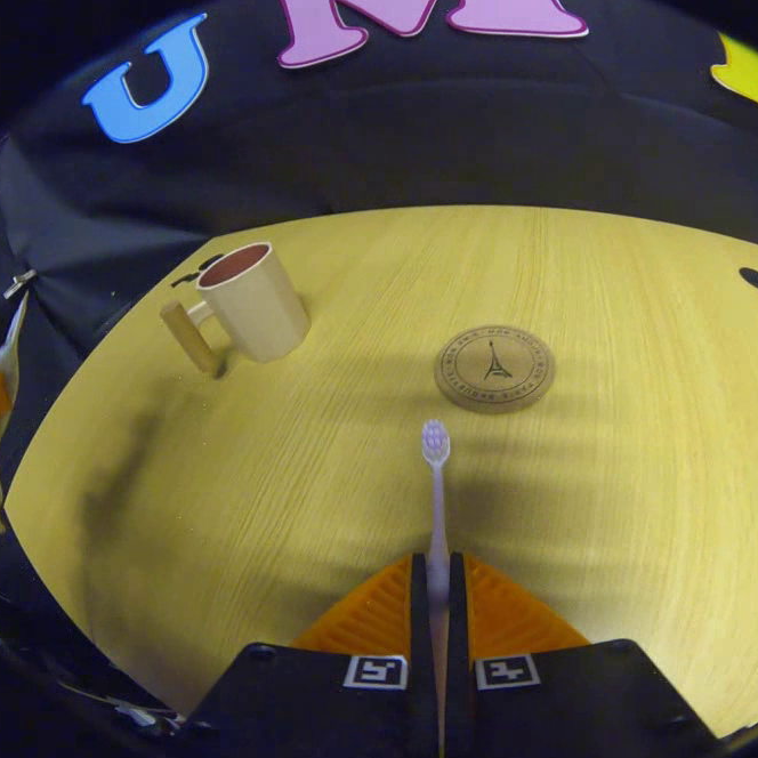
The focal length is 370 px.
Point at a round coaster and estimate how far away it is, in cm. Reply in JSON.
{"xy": [494, 361], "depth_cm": 28.3}
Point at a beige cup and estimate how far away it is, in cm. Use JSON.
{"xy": [246, 290], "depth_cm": 26.5}
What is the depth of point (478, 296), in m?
0.341
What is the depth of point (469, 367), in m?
0.283
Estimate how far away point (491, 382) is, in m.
0.270
